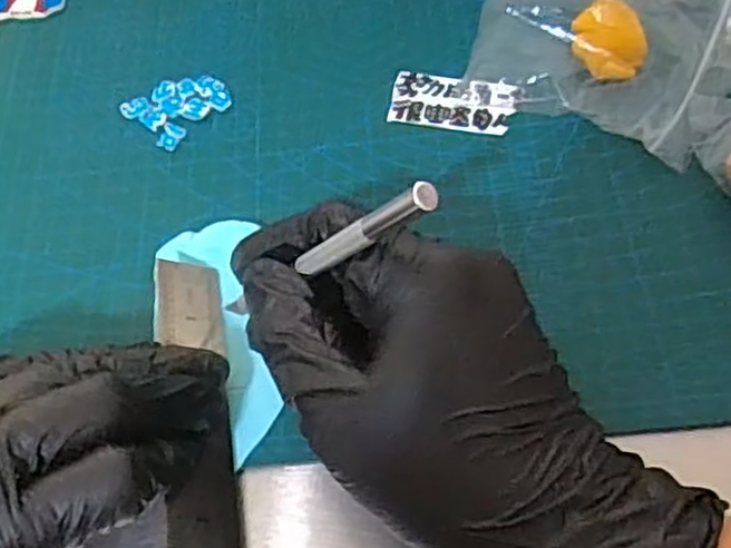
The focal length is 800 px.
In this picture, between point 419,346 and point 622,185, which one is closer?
point 419,346

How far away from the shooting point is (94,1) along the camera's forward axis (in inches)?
16.10

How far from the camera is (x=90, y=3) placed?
0.407 meters

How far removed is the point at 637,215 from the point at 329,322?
0.147m

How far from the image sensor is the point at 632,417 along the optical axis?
0.282 metres

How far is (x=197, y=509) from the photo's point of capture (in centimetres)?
26.5

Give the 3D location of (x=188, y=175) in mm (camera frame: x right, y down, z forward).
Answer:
(-78, -43, 350)

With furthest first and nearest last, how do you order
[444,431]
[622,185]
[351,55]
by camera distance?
[351,55], [622,185], [444,431]

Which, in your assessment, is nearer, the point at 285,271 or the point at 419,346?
the point at 419,346

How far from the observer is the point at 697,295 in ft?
0.979

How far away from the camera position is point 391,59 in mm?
370

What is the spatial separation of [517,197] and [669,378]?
0.093 metres

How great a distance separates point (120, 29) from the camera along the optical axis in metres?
0.397

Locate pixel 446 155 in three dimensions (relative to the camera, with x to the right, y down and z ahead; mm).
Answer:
(35, -51, 343)

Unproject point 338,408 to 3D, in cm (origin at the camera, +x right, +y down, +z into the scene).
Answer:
(-0.8, 3.7, 22.1)

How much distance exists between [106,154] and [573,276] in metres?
0.211

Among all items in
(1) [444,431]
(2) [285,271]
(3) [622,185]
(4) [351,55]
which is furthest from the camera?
(4) [351,55]

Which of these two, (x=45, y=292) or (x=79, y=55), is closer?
(x=45, y=292)

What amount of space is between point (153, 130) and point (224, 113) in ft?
0.108

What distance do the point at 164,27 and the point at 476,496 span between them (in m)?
0.291

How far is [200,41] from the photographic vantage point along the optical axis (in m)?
0.387

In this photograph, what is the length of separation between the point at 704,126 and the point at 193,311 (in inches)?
8.62

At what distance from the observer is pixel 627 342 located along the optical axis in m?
0.294
